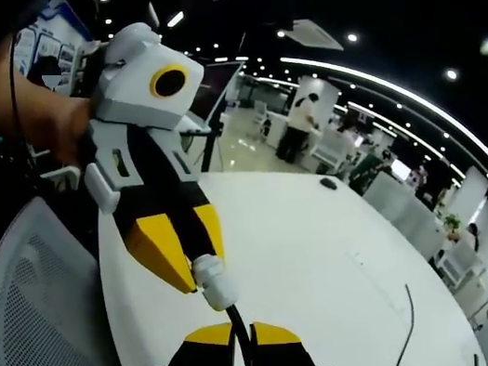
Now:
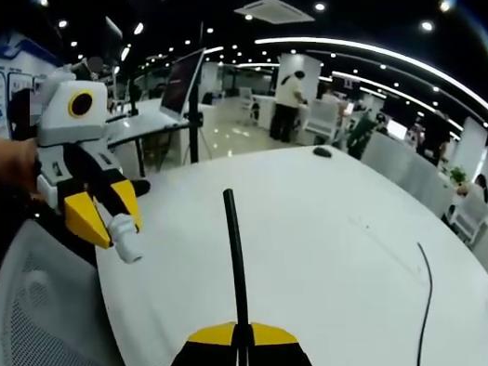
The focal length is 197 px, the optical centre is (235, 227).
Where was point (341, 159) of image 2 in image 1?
[345, 193]
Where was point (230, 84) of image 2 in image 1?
[246, 96]
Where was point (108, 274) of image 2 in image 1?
[112, 272]
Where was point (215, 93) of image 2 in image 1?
[230, 101]
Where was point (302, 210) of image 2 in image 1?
[305, 238]
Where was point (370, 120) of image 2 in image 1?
[376, 156]
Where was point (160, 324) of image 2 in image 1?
[162, 331]
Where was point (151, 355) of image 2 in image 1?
[151, 360]
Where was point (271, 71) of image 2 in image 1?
[289, 90]
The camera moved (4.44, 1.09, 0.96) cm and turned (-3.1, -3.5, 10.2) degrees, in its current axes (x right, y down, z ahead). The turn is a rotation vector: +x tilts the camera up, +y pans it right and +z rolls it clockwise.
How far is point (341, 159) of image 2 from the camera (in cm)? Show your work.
Match in image 1: (345, 193)
Lens distortion: too large to triangulate
Depth ≈ 86.6 cm
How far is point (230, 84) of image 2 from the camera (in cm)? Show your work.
Match in image 1: (246, 96)
Lens distortion: too large to triangulate
Depth ≈ 463.3 cm
